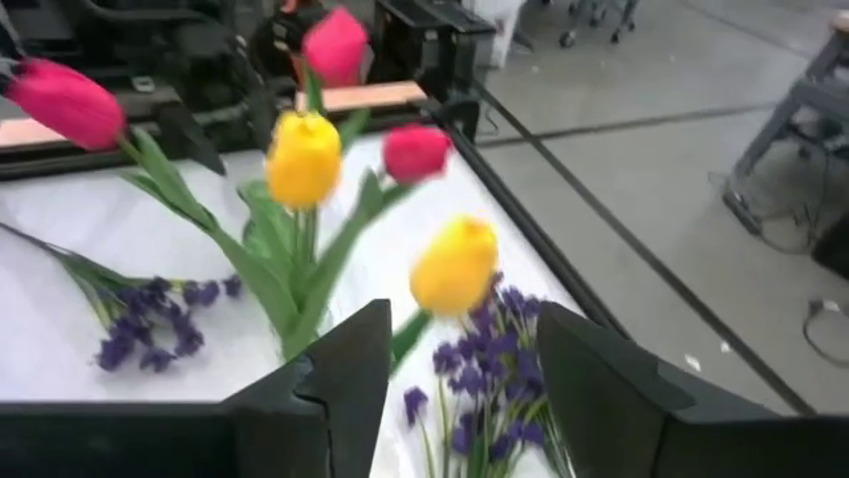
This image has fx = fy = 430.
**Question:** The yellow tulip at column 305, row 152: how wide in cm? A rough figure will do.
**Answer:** 3 cm.

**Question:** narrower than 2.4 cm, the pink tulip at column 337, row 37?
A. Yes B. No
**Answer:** B

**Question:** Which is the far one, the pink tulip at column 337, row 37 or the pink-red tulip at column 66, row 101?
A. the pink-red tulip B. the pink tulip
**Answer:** B

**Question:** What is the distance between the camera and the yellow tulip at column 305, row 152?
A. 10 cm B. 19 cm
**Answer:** B

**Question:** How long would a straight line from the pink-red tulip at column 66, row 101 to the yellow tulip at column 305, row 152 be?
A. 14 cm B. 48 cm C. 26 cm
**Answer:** A

